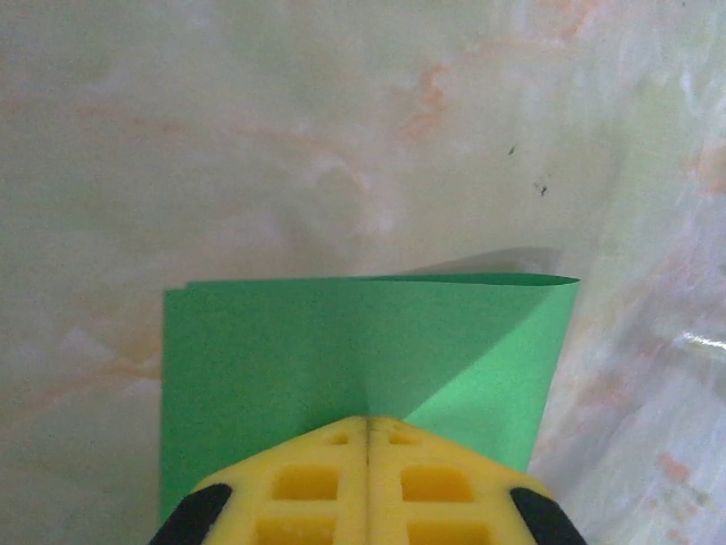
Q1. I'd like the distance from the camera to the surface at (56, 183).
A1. Approximately 5.3 centimetres

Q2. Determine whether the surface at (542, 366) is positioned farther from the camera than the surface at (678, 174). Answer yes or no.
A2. No

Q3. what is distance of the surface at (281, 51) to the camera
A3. Approximately 6.5 centimetres

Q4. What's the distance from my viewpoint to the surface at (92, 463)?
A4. Approximately 6.4 centimetres

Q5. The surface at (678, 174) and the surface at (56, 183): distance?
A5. Approximately 17.8 centimetres

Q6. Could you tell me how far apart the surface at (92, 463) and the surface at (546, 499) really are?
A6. Approximately 6.5 centimetres

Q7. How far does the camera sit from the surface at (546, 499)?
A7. Approximately 6.1 centimetres

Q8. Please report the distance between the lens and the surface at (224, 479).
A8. Approximately 6.6 centimetres

